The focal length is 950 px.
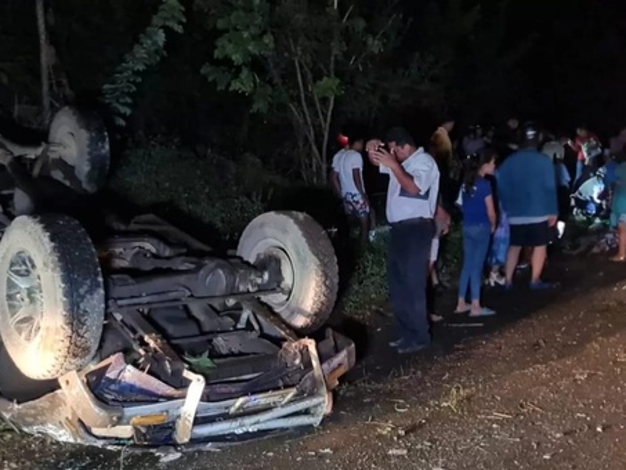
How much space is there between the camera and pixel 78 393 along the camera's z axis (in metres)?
4.83

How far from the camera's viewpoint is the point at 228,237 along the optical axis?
35.0ft

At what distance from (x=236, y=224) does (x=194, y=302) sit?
5477mm

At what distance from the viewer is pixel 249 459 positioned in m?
5.26

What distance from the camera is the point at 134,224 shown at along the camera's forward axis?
6.76 m

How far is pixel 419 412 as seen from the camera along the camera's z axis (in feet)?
19.5

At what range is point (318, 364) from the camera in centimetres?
539

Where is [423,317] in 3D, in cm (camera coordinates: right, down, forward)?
(85, 63, 730)

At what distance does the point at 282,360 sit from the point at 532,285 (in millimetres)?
4583

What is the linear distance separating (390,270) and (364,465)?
2392 millimetres

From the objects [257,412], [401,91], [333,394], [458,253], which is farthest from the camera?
[401,91]

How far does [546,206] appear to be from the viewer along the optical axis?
8906mm

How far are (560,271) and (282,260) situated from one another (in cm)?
508

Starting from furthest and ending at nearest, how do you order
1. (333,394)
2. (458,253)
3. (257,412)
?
(458,253) → (333,394) → (257,412)

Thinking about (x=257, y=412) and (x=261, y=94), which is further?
(x=261, y=94)

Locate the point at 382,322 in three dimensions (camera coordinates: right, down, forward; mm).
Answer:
(600, 762, 8289)

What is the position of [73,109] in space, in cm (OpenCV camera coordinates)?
(-190, -99, 757)

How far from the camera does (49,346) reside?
4789 mm

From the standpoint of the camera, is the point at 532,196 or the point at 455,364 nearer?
the point at 455,364

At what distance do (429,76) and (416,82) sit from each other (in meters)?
0.62

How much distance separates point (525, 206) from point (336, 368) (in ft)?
13.0

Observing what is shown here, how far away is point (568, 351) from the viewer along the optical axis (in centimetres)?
713

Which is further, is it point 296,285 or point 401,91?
point 401,91
